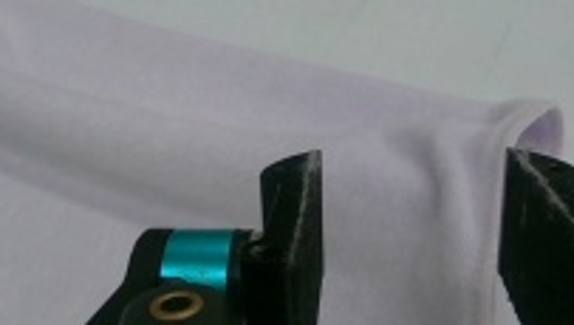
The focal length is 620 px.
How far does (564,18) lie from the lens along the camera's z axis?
0.271 meters

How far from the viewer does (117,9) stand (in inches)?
12.64

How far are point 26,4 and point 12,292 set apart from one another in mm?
178

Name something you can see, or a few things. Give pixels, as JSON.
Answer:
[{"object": "hem", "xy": [487, 261]}]

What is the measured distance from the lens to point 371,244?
20.9 cm

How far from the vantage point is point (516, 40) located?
265 mm

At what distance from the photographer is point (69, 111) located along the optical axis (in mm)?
275

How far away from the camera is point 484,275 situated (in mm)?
193

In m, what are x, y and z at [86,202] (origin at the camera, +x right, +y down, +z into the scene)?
(-0.075, 0.015, 0.239)

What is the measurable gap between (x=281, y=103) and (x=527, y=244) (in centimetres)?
17.7

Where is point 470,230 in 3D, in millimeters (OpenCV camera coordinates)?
(62, 23, 200)

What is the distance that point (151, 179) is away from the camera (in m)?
0.242

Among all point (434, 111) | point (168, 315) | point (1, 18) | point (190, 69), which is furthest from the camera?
point (1, 18)

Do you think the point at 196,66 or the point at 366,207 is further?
the point at 196,66

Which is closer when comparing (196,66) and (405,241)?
(405,241)

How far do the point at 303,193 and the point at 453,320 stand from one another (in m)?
0.120

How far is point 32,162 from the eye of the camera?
25.8cm

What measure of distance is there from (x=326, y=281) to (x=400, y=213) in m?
0.036
